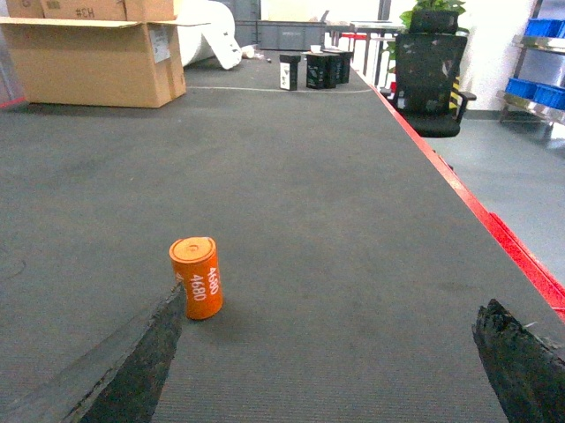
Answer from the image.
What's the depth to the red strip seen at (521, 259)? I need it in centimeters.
48.5 centimeters
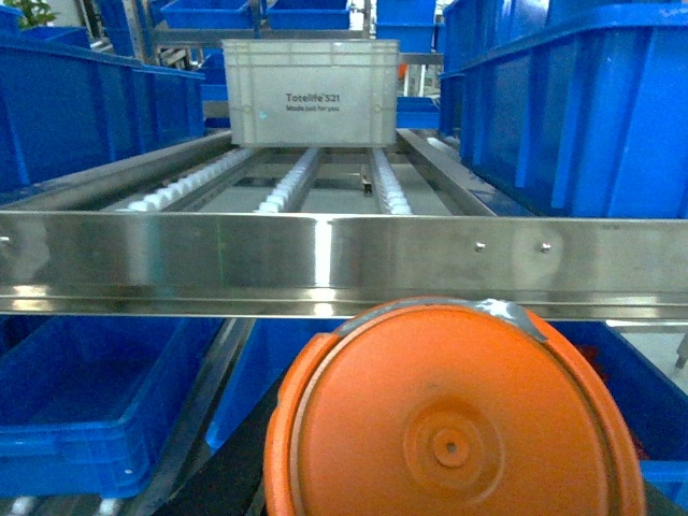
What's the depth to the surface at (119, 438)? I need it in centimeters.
66.1 centimeters
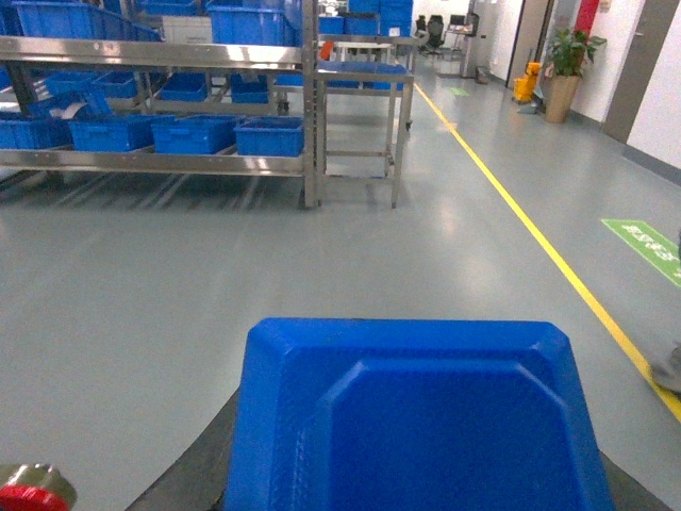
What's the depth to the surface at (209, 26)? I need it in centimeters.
255.1 centimeters
